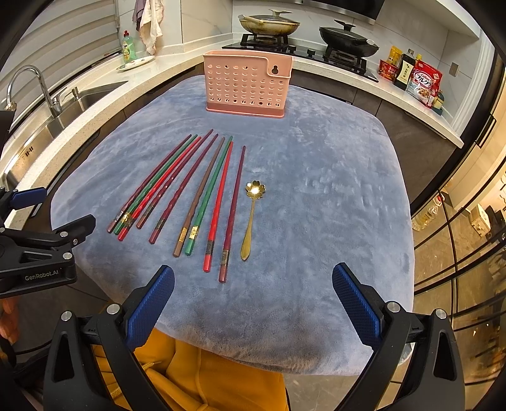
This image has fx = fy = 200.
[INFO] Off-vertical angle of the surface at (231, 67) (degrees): 2
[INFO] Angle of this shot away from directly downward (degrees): 34
